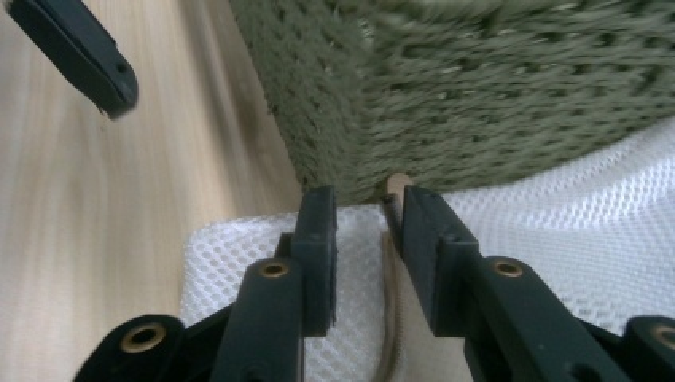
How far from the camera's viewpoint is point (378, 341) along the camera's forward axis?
94 mm

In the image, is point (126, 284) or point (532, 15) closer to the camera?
point (532, 15)

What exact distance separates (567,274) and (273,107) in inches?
6.05

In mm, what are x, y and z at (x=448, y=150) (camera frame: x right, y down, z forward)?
(40, -15, 123)

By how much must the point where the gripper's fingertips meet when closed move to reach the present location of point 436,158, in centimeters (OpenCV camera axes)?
(2.5, -2.0, 0.4)

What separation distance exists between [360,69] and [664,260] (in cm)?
15.0

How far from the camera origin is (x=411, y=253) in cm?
8.9

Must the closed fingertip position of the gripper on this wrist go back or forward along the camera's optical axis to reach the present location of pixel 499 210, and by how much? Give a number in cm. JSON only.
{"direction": "forward", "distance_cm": 3.9}

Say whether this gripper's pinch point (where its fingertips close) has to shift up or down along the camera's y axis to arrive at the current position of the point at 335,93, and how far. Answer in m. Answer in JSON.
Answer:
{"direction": "up", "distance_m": 0.038}

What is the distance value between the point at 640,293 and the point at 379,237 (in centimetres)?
9.8

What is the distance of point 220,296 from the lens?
0.10m

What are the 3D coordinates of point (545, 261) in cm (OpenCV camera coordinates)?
(7.8, 2.6, 12.7)

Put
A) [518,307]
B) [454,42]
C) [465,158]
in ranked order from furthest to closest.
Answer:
[465,158], [454,42], [518,307]

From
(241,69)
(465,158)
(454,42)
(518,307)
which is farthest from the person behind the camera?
(241,69)

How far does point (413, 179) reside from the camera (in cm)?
11.7

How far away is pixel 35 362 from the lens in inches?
4.97

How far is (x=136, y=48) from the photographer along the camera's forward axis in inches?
8.14

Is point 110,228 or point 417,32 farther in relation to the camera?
point 110,228

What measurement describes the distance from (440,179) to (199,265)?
95mm

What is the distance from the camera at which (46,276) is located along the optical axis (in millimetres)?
141

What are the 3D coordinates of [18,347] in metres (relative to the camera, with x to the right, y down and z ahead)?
(-0.118, 0.058, 0.128)

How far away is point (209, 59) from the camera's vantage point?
210 millimetres

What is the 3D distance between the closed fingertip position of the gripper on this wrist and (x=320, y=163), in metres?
0.03

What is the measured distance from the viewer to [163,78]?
19.8 cm

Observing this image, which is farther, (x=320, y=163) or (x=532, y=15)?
(x=320, y=163)

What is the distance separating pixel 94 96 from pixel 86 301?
0.08 m

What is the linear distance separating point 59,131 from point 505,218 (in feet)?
0.72
